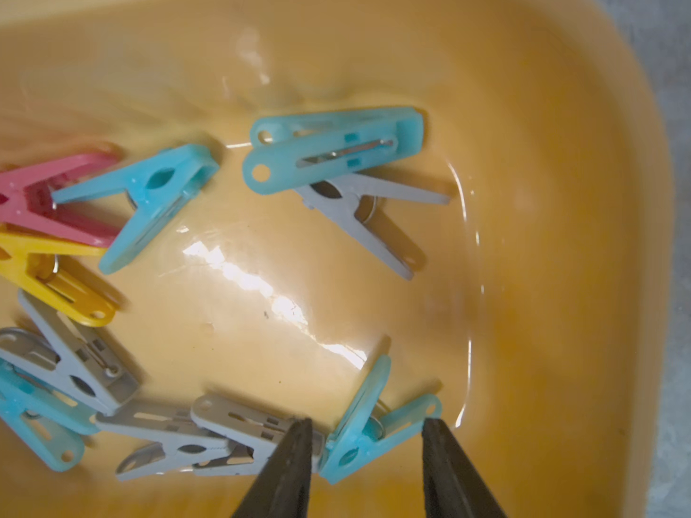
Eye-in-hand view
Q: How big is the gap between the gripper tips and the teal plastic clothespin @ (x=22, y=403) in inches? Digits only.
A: 5.7
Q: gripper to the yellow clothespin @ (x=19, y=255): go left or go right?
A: left
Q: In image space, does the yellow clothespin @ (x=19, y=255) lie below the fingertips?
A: no
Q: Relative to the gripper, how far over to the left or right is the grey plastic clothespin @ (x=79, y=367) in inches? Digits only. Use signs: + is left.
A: 4.4
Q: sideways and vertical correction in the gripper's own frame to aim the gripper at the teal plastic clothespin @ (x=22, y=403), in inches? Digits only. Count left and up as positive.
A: 5.6, -0.9
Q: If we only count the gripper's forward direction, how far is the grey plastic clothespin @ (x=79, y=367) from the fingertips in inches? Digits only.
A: 1.1
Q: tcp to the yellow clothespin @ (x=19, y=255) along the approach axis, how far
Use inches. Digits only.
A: 1.5
